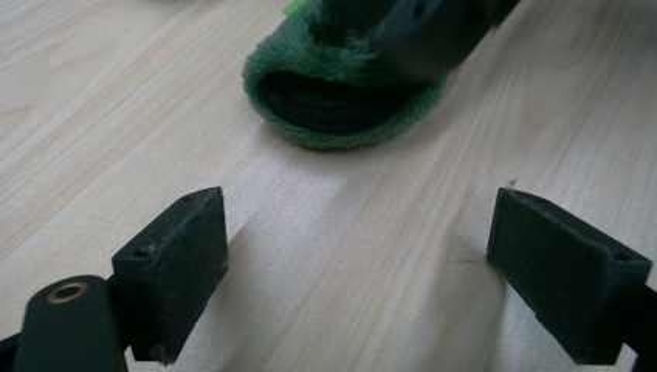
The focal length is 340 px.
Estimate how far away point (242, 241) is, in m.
0.105
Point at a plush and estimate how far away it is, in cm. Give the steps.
Location: (324, 89)
Endpoints: (261, 42), (402, 129)
Span in pixels = sqrt((402 - 261)**2 + (129 - 42)**2) = 166 px
Physical span ~ 5.4 cm
Distance = focal length * physical span / span in pixels = 340 * 5.4 / 166 = 11.1 cm
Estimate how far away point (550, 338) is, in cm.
9.2
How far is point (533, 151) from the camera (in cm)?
12.1
